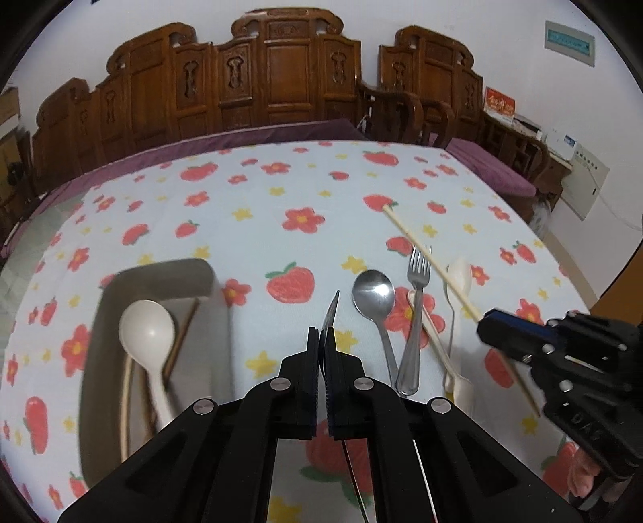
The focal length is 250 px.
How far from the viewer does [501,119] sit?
3.374ft

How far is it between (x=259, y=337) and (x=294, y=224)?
162 millimetres

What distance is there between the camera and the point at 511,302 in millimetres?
246

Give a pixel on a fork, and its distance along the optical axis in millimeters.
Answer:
[416, 306], 231 millimeters

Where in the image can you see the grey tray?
(97,362)

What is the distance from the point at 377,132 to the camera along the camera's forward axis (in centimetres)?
83.1

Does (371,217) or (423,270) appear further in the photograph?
(371,217)

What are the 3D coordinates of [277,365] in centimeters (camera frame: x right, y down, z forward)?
(-3.6, 7.7, 19.5)

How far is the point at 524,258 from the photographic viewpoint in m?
0.30

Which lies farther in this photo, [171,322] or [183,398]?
[171,322]

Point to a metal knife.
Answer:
(330, 312)

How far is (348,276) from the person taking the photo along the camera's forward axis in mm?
263

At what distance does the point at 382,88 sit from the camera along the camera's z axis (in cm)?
97.5

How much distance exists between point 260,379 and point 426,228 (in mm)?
287

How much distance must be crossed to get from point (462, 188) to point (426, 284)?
315mm

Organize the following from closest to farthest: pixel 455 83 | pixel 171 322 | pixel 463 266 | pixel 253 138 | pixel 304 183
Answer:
pixel 171 322, pixel 463 266, pixel 304 183, pixel 253 138, pixel 455 83

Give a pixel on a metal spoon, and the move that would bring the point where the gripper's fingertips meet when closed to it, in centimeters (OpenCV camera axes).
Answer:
[374,298], offset (4.9, -1.2, 9.3)

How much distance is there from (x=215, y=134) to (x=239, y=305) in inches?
41.11

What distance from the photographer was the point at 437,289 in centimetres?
25.6

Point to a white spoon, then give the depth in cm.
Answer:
[147,326], 18.2 cm

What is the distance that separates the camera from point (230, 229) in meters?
0.31

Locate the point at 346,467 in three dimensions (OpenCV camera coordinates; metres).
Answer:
(0.019, 0.143, 0.141)
